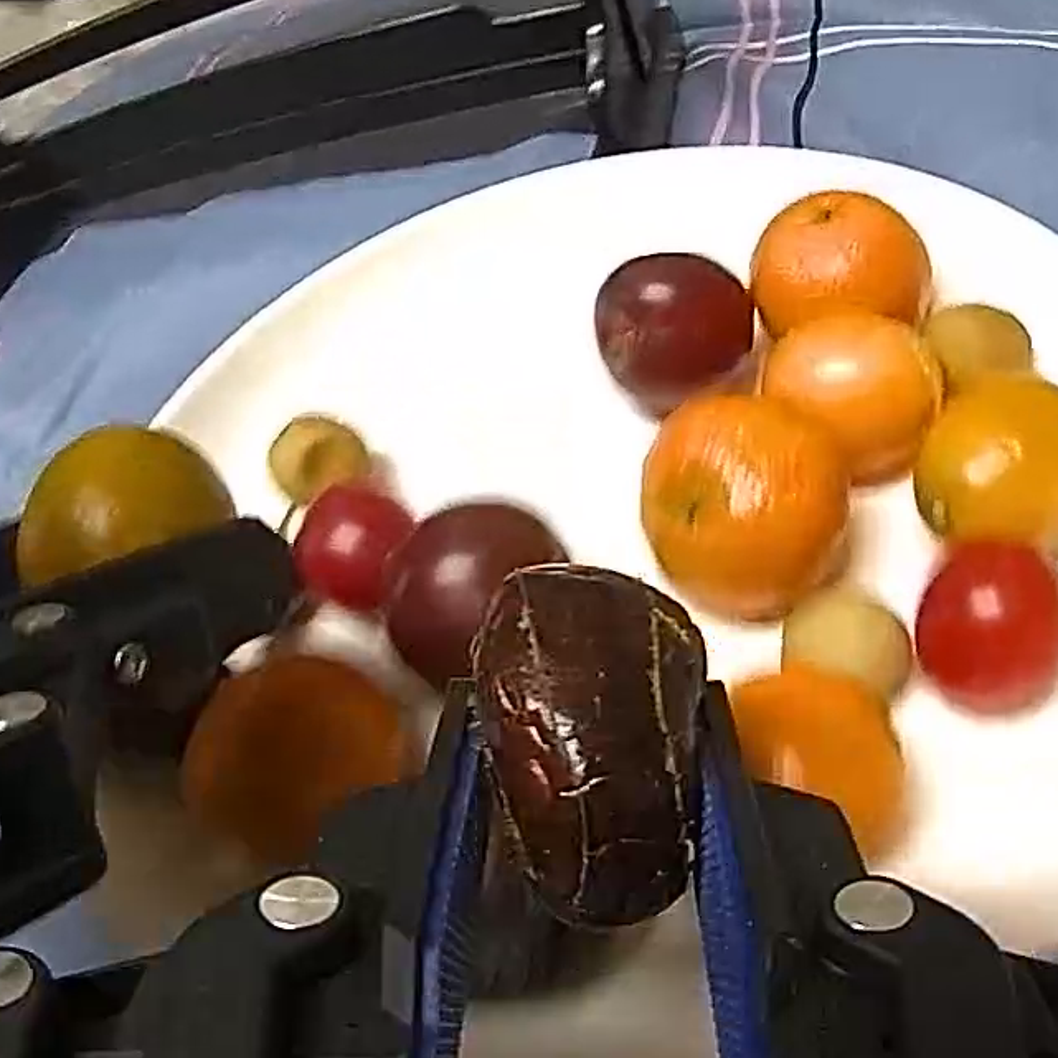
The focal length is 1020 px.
Operator: From the viewpoint of someone looking back toward the camera, is the orange at pixel (743, 489) on their left or right?
Robot: left
Operator: To centre the orange at pixel (743, 489) in a zoomed-in view, which direction should the view window pan, right or left?
Robot: right
Operator: Using the usual image convention with the origin at the top-left corner, which has a greater row index: the orange at pixel (743, 489) or the dark brown fruit at pixel (586, 669)?
Robot: the dark brown fruit
